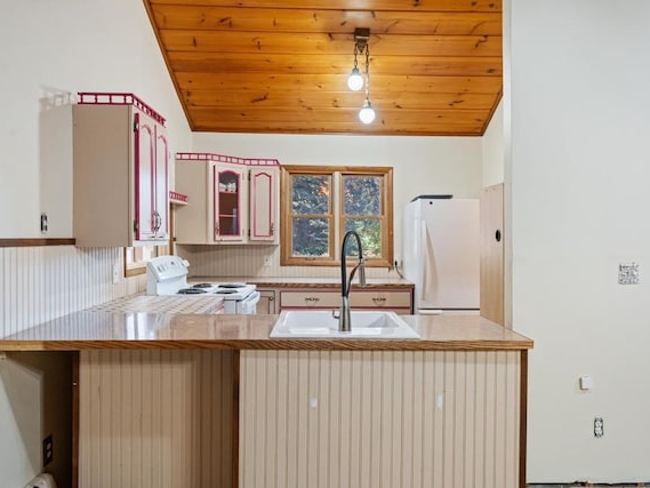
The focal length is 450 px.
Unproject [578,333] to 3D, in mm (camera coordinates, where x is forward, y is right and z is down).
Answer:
(2303, 1316, 462)

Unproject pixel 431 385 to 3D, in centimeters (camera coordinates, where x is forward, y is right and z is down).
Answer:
(181, 43, 57)

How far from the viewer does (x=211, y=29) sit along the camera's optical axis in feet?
11.6

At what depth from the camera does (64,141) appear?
227cm

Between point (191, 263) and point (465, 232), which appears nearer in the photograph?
point (465, 232)

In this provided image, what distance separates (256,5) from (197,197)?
167 centimetres

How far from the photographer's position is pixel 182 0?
3353 mm

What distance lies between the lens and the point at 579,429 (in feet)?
7.54

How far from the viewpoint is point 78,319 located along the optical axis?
2193mm

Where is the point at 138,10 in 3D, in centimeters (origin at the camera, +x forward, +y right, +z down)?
(324, -133, -167)

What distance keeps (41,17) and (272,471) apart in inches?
88.6

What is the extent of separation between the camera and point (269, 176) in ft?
14.2

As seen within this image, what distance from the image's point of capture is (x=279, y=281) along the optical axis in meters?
4.22

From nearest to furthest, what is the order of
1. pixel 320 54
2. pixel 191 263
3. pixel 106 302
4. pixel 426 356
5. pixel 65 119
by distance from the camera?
pixel 426 356 < pixel 65 119 < pixel 106 302 < pixel 320 54 < pixel 191 263

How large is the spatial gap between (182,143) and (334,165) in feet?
4.96

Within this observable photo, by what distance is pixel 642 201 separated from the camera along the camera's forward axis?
2303 mm

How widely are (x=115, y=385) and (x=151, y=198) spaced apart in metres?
1.09

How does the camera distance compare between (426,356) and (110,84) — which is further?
(110,84)

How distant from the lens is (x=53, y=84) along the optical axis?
2.18 m

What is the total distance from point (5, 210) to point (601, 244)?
2.77 meters

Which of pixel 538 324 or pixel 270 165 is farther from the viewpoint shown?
pixel 270 165

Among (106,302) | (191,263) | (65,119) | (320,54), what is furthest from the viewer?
(191,263)

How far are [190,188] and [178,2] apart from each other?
4.87 feet
